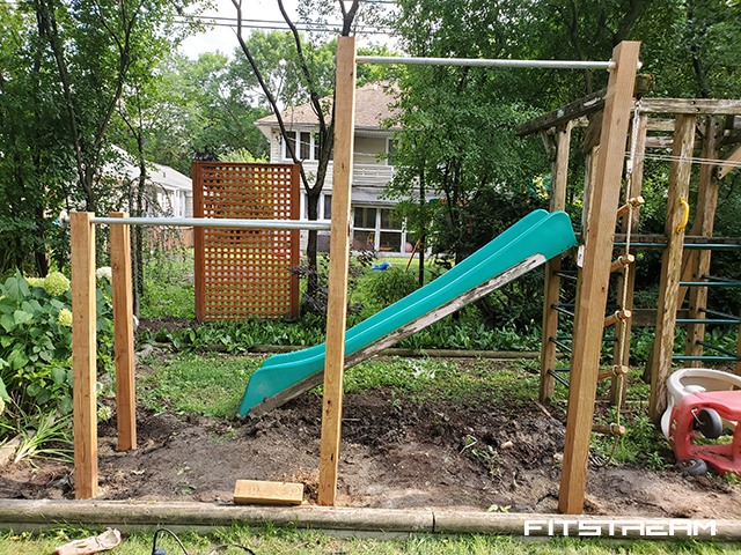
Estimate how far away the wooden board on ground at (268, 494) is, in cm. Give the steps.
Edges: (234, 492), (303, 493)
Actual span ≈ 30.2 cm
Span in pixels = √((303 - 234)² + (493 - 492)²) = 69 px
Focal length ≈ 470 px
Distance = focal length · actual span / span in pixels = 470 · 30.2 / 69 = 205.7 cm
